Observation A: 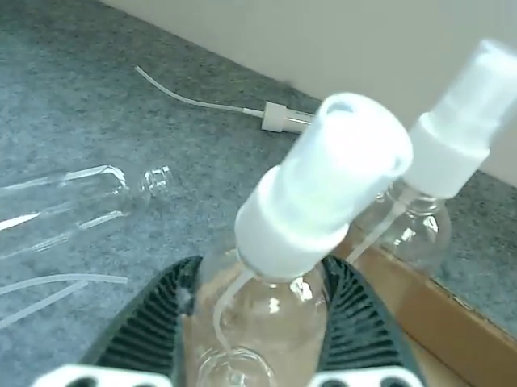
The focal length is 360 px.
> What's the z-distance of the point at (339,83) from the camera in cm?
~32.8 centimeters
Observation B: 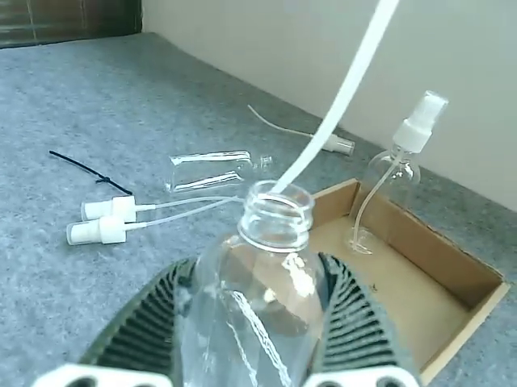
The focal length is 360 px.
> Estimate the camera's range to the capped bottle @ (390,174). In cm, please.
~28.6 centimeters
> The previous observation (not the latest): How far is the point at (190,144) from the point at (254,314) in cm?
~19.9 centimeters
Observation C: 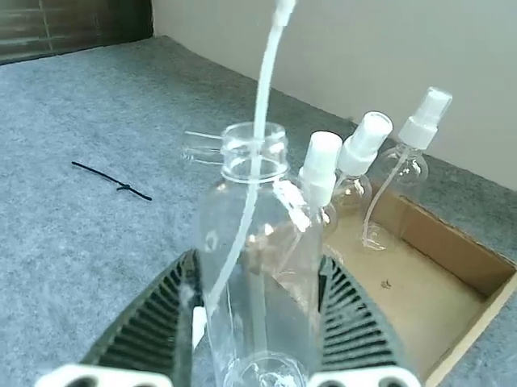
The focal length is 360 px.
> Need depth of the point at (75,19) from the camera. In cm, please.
~62.5 centimeters
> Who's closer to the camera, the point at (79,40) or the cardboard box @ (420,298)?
the cardboard box @ (420,298)
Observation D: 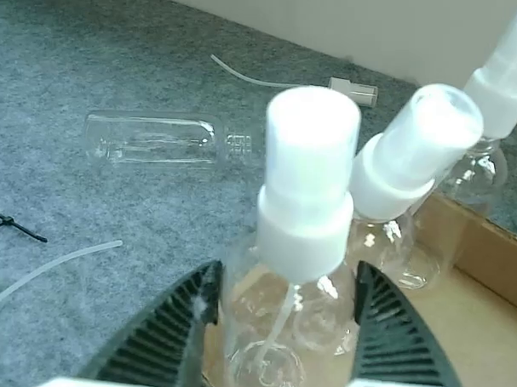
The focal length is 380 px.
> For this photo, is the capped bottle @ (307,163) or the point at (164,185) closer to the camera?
the capped bottle @ (307,163)
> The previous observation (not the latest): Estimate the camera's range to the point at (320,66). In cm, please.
~52.1 centimeters
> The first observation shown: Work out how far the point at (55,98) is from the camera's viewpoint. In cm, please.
~29.0 centimeters
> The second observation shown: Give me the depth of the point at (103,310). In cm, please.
~24.9 centimeters
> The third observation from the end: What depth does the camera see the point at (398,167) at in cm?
~28.0 centimeters
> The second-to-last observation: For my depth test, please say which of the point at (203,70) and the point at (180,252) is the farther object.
the point at (203,70)
